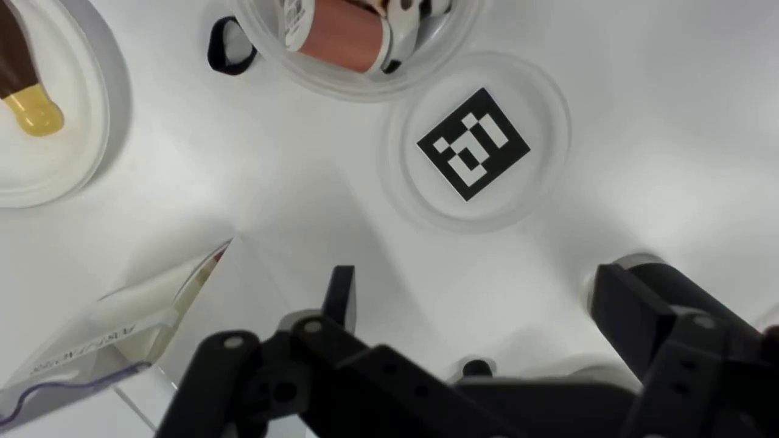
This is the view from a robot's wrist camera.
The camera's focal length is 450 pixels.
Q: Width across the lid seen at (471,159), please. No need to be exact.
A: Around 0.12 m.
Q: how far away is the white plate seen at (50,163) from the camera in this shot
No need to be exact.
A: Around 0.29 m.
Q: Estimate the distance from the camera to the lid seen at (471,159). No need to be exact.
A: Around 0.30 m.
